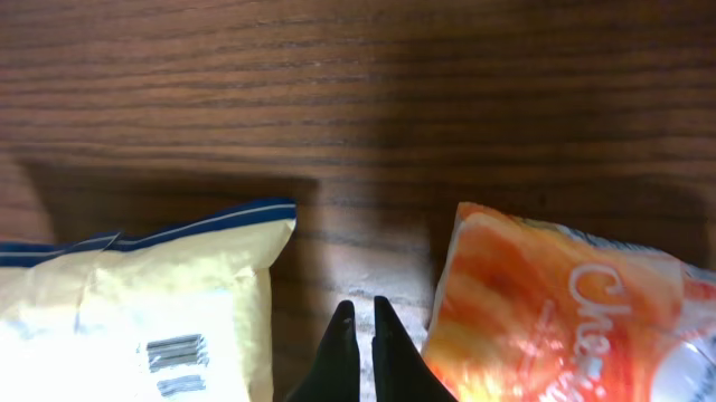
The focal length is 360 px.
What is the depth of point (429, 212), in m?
0.118
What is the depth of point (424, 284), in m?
0.122
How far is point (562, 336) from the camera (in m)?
0.086
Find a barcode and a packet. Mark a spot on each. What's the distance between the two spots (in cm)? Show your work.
Barcode: pixel (177, 355), depth ≈ 9.4 cm
Packet: pixel (575, 313), depth ≈ 8.6 cm
Offset in the image plane ≈ 10.0 cm
Depth offset = 9.4 − 8.6 = 0.8 cm
Distance = √(offset in the image plane² + depth offset²) = √(10.0² + 0.8²) = 10.0 cm
